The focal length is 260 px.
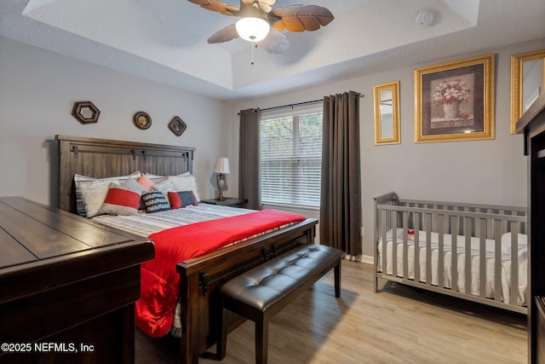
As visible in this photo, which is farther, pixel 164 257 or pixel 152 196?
pixel 152 196

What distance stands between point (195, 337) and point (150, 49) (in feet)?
9.51

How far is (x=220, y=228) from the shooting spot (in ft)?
6.81

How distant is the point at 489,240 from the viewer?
2.53m

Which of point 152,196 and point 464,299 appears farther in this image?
point 152,196

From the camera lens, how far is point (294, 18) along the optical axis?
2.06 meters

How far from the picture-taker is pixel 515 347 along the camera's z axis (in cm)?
176

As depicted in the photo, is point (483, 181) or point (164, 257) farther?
point (483, 181)

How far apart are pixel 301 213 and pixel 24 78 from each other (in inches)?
141

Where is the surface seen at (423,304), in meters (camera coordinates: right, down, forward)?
(1.33, 1.08, 2.32)

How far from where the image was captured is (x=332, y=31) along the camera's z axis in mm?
2973

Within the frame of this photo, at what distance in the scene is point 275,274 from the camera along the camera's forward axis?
184cm

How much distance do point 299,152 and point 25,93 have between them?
3.24 m

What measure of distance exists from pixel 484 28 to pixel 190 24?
9.62 ft

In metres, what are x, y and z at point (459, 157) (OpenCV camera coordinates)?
(1.99, -0.26, 2.80)

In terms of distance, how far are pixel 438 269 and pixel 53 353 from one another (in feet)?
8.33

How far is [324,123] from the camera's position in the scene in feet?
11.7

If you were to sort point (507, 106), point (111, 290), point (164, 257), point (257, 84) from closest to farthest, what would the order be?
point (111, 290), point (164, 257), point (507, 106), point (257, 84)

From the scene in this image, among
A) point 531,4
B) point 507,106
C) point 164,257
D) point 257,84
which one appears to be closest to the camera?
point 164,257

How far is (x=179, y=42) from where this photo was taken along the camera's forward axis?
3145 mm

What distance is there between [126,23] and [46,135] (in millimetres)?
1433

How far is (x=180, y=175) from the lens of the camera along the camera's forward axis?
385 cm

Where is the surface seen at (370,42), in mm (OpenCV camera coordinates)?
(1027, -1459, 2752)
